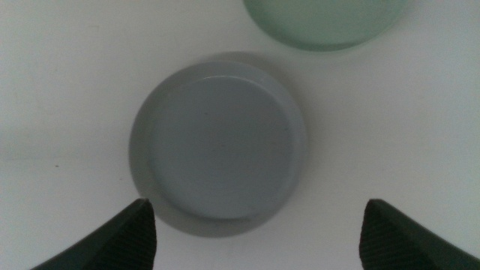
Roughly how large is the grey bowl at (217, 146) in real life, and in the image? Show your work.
Real size: about 18.8 cm
Edges: (130, 148), (307, 148)
Size in the image = 307 - 130 = 177 px
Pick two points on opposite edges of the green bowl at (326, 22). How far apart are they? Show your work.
Real size: about 14.2 cm
Edges: (258, 25), (391, 25)
Size in the image = 391 - 258 = 133 px
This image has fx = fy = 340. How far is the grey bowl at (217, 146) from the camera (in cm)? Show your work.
Depth = focal length * real size / size in the image = 340 * 18.8 / 177 = 36.1 cm
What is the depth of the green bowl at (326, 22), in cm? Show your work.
Depth = focal length * real size / size in the image = 340 * 14.2 / 133 = 36.3 cm
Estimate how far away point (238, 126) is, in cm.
36.1
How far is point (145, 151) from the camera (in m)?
0.368
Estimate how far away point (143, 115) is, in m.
0.376
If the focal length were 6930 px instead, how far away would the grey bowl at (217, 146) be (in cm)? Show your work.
Depth = focal length * real size / size in the image = 6930 * 18.8 / 177 = 736.1 cm
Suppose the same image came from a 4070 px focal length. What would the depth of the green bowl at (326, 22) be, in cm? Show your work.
Depth = focal length * real size / size in the image = 4070 * 14.2 / 133 = 434.5 cm
